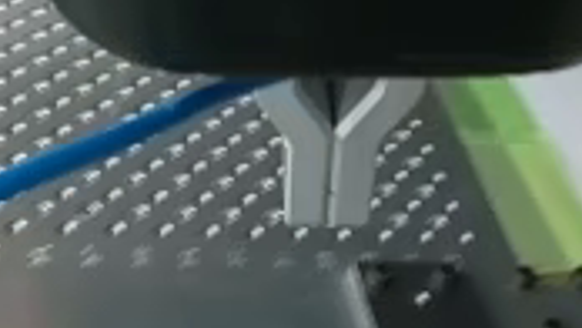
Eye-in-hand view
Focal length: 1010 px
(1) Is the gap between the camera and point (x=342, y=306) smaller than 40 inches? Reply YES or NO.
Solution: YES
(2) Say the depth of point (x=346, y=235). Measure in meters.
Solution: Roughly 0.446 meters
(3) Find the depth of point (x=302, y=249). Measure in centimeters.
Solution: Roughly 43.3 centimeters
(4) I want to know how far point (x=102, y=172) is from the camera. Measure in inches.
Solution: Roughly 17.2 inches
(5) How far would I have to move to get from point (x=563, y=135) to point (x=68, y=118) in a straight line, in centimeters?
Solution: Roughly 26.4 centimeters
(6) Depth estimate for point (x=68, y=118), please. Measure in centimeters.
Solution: Roughly 45.7 centimeters
